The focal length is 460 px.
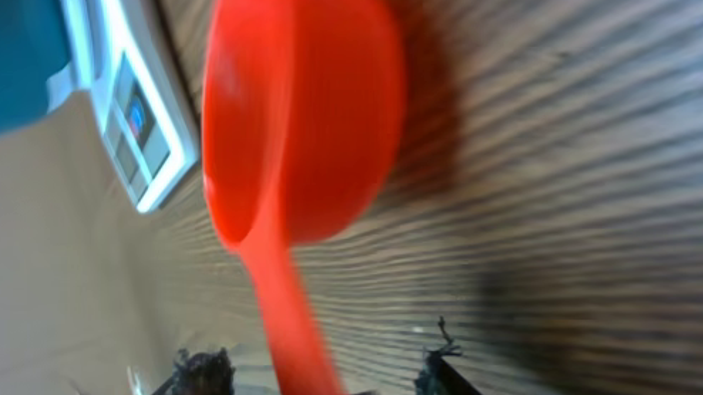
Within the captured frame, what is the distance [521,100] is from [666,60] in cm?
2.2

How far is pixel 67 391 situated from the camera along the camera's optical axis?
870 mm

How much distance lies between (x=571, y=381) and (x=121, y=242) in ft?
2.004

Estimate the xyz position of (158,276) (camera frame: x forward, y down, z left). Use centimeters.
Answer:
(41.9, 7.4, 18.0)

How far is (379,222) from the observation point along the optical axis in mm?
124

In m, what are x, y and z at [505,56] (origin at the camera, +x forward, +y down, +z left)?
(0.083, -0.025, -0.027)

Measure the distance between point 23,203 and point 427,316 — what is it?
39.89 inches

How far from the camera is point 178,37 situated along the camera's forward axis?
8.48 inches

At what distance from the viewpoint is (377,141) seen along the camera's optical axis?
9.0 cm

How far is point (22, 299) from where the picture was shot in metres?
0.850

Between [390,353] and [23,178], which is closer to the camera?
[390,353]

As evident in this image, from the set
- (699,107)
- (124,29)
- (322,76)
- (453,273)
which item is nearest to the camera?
(699,107)

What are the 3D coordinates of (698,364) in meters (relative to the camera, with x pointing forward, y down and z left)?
(0.069, 0.025, -0.051)

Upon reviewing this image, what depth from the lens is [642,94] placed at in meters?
0.067

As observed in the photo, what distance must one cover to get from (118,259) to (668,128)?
717 millimetres

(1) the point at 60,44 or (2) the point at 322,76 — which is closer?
(2) the point at 322,76

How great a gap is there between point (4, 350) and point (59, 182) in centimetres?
33.8

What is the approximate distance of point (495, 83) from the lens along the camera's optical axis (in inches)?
3.38

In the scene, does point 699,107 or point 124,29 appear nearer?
point 699,107

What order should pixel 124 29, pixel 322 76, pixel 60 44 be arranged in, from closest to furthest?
pixel 322 76 < pixel 124 29 < pixel 60 44

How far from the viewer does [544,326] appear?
9.0cm

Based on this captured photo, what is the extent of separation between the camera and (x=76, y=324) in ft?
2.939
